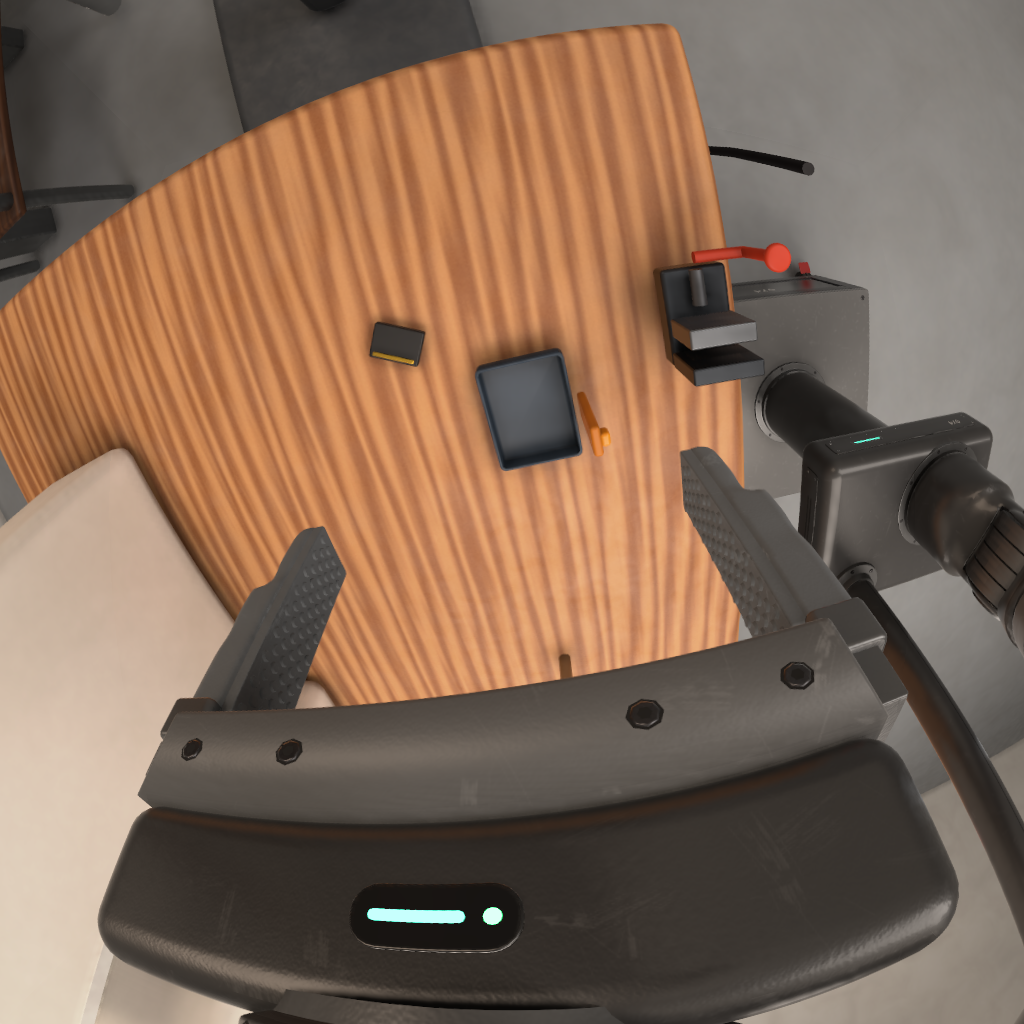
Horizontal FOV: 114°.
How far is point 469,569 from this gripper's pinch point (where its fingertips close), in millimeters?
442

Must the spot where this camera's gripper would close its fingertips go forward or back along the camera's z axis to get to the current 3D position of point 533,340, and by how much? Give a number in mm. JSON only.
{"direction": "forward", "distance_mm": 300}

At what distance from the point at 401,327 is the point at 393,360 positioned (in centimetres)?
3.2

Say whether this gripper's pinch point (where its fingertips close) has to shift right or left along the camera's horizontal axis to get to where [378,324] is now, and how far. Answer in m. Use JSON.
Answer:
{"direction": "left", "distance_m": 0.118}

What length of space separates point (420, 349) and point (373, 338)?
45 mm

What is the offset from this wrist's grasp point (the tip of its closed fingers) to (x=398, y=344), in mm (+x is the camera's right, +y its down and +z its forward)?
(-101, -155, 291)

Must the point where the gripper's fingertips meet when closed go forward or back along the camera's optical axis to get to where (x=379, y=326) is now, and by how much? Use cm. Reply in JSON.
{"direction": "forward", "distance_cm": 28.1}

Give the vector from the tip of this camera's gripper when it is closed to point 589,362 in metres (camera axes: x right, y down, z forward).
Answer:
(0.076, -0.142, 0.310)

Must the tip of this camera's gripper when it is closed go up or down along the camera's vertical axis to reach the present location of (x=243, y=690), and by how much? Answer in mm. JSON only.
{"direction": "down", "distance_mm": 38}

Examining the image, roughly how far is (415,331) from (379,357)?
0.042m

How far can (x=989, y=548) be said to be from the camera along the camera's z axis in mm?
428

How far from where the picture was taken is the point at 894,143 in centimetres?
90.3

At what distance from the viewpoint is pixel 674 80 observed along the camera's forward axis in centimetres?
32.1

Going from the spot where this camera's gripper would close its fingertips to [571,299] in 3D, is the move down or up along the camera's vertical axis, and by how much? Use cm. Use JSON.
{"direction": "up", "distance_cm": 19.3}

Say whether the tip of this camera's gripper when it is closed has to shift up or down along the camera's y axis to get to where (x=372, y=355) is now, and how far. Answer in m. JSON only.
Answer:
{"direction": "up", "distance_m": 0.147}

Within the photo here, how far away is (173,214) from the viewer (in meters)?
0.371

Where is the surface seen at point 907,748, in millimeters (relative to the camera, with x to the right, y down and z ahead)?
(2717, 1625, 2519)

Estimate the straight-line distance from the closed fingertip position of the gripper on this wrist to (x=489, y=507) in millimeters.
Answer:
392

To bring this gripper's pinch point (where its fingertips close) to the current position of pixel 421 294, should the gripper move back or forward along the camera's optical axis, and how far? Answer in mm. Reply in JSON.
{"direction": "forward", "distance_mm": 276}

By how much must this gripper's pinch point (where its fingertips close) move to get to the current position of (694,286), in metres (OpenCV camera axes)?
(0.149, -0.182, 0.211)
